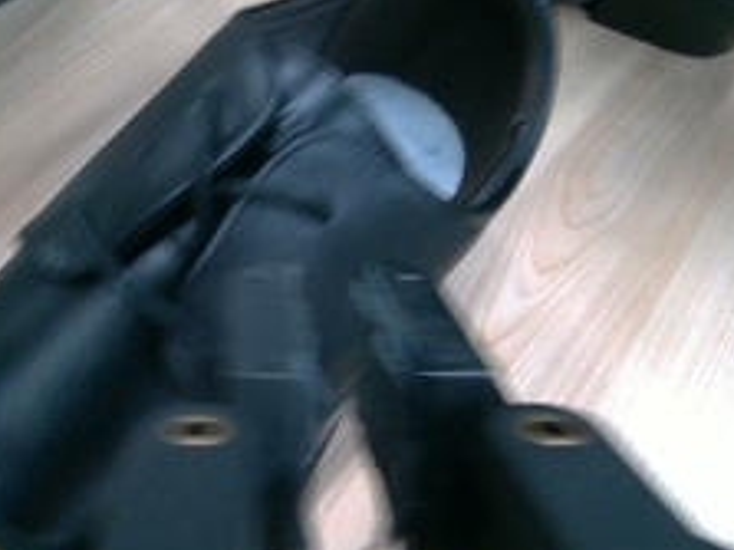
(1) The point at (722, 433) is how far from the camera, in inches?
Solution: about 11.3 inches
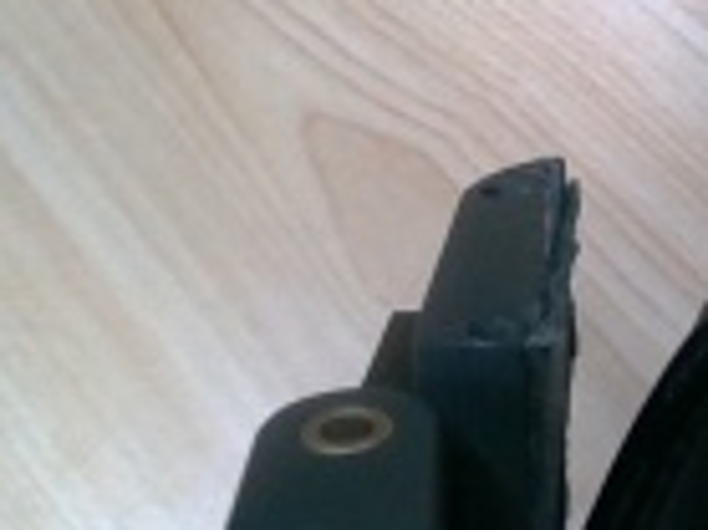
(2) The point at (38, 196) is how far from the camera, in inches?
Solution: about 8.8 inches
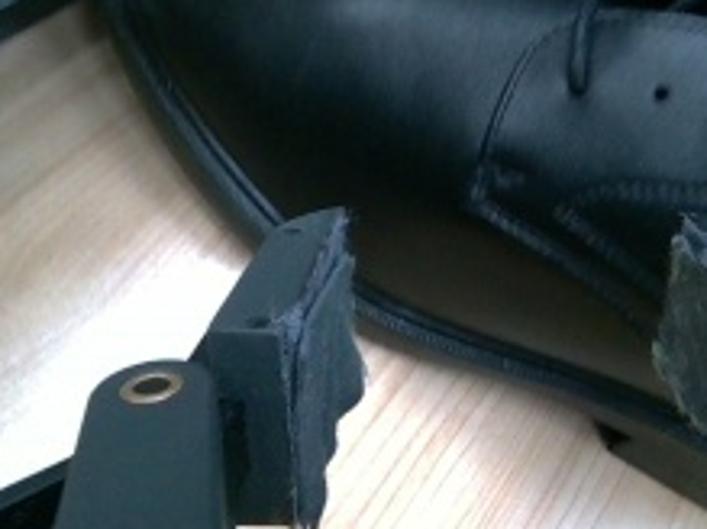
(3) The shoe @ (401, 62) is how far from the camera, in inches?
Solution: about 6.2 inches
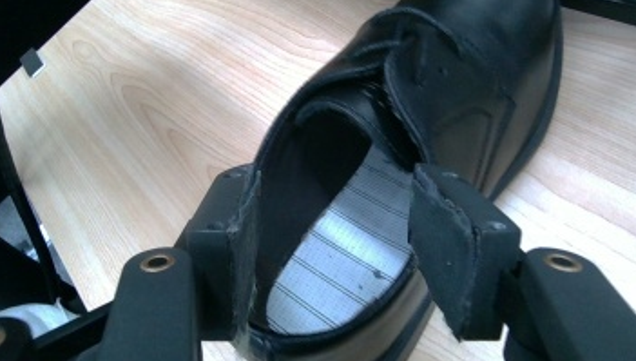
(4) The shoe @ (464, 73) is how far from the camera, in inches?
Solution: about 6.3 inches
